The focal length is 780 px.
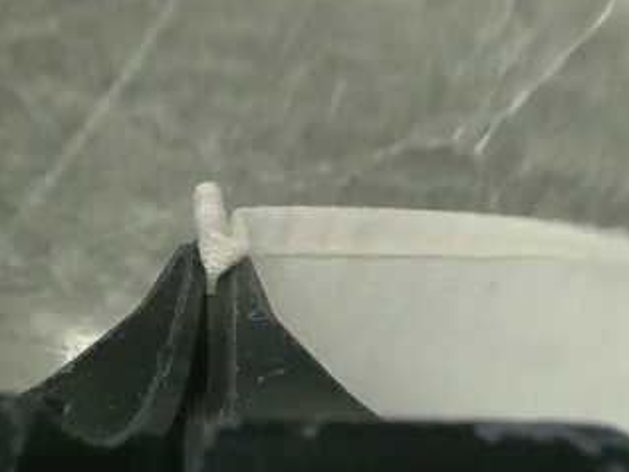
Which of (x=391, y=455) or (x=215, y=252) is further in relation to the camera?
(x=215, y=252)

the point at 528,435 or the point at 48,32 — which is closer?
the point at 528,435

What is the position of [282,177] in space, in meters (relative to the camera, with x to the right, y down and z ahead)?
(-0.020, -0.036, 0.473)

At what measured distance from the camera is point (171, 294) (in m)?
0.12

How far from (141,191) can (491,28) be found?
0.25 metres

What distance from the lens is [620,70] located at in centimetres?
52.1

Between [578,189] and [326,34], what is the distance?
18.6cm

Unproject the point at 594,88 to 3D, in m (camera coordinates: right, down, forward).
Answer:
(0.182, -0.097, 0.516)

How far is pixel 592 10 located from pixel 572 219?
0.15 m

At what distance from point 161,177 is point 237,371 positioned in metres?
0.39

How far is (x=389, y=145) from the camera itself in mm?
486

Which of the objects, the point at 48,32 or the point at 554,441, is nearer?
the point at 554,441

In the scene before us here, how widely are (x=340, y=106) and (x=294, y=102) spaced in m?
0.03

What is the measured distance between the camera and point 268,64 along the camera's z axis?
488 millimetres

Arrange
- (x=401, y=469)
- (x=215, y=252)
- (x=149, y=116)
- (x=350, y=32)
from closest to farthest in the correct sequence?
(x=401, y=469), (x=215, y=252), (x=149, y=116), (x=350, y=32)

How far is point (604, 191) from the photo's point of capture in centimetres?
49.9

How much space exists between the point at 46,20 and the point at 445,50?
258mm

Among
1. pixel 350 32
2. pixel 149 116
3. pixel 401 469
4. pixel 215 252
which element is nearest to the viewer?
pixel 401 469

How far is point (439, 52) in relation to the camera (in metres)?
0.51

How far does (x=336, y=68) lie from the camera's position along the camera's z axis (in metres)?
0.49

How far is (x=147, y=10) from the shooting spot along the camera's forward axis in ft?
1.59

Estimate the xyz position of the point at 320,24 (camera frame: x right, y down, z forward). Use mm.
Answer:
(4, -138, 500)

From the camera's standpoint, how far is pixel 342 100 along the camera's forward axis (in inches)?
19.26
